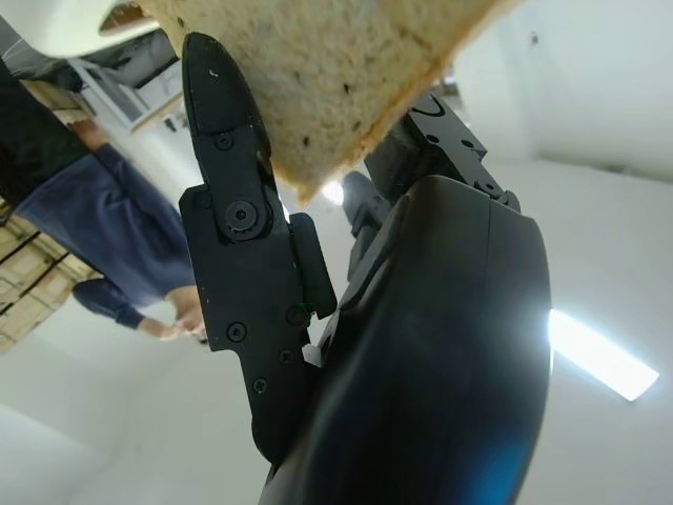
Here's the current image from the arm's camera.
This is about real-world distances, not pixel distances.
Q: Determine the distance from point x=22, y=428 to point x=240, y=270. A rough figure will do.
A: 3.73 m or so.
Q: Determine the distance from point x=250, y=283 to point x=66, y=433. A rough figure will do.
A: 3.82 m or so.
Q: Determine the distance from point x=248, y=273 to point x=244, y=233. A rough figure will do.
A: 0.01 m or so.
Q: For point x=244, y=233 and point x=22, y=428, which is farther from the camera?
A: Probably point x=22, y=428.
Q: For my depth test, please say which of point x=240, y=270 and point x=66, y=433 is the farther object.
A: Point x=66, y=433 is the farther one.
